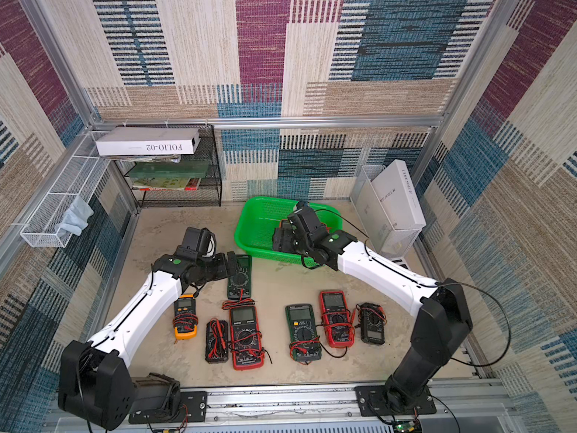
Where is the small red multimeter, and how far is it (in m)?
(339, 322), 0.839 m
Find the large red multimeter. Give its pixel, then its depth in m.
(245, 336), 0.830 m
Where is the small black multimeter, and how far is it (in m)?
(365, 337), 0.833 m
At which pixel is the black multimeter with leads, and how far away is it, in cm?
(217, 343), 81.3 cm
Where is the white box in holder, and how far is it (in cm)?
(393, 188), 98.3 cm
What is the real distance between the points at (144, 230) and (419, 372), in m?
1.02
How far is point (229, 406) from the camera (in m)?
0.76
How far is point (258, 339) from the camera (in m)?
0.83
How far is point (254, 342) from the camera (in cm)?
82.4
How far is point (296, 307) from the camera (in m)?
0.90
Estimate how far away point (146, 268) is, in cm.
103.5
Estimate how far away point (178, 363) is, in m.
0.83
